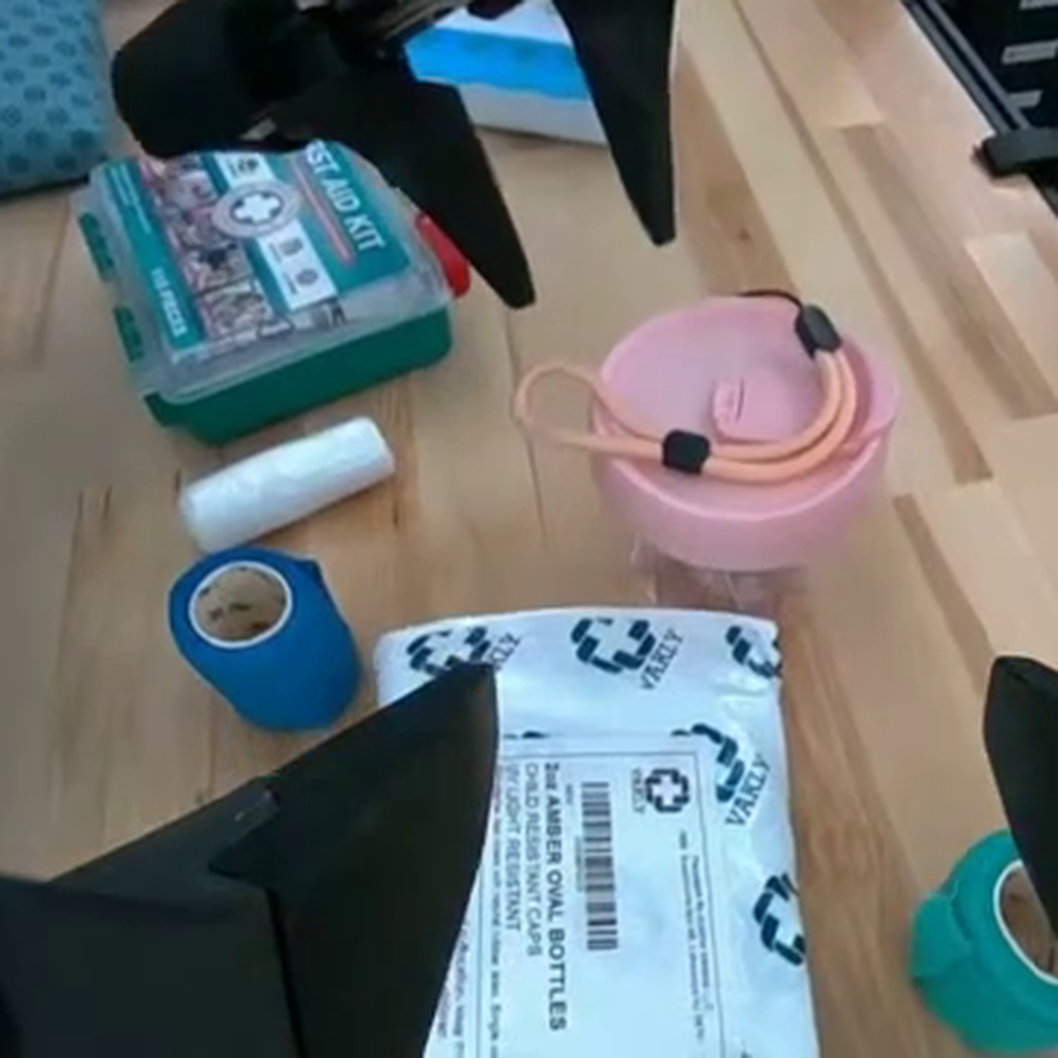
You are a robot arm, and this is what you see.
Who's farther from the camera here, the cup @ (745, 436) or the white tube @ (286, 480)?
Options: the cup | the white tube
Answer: the white tube
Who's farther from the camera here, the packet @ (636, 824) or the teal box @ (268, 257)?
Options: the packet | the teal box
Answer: the teal box
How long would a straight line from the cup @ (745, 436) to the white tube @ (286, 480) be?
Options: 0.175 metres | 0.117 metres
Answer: 0.175 metres
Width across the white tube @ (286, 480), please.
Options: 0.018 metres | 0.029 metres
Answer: 0.029 metres
